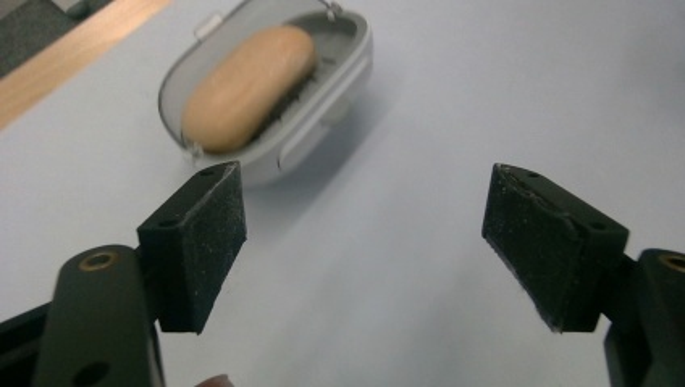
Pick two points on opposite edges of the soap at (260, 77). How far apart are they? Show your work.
True size ≈ 8.7 cm
Edges: (192, 146), (306, 33)
Size in pixels = sqrt((306 - 192)^2 + (146 - 33)^2) = 161 px
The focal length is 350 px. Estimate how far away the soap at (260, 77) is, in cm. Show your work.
Distance = focal length * true size / size in pixels = 350 * 8.7 / 161 = 18.9 cm
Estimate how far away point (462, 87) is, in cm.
25.4
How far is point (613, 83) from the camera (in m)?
0.256
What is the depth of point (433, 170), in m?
0.233
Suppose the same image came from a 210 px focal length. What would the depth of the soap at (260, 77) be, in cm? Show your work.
Distance = focal length * true size / size in pixels = 210 * 8.7 / 161 = 11.3 cm
